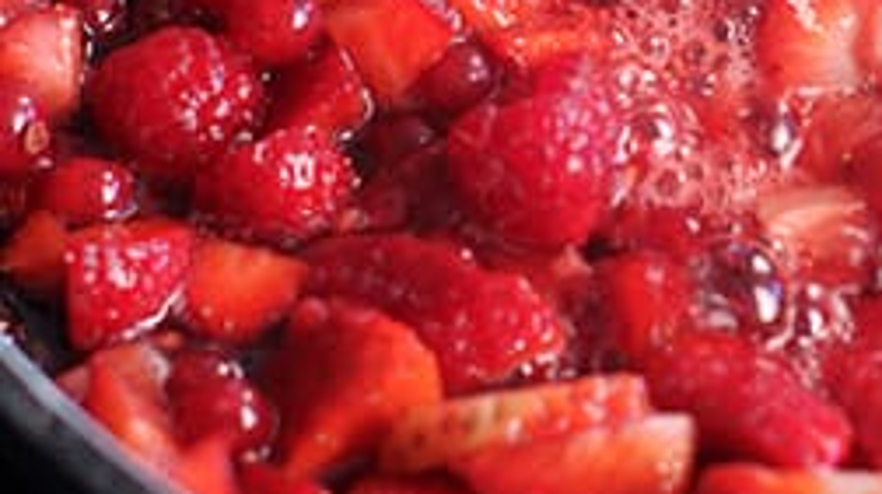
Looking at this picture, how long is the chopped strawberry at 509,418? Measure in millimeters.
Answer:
29
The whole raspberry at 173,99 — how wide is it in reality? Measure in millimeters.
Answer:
17
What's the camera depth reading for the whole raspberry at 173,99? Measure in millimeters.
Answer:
450
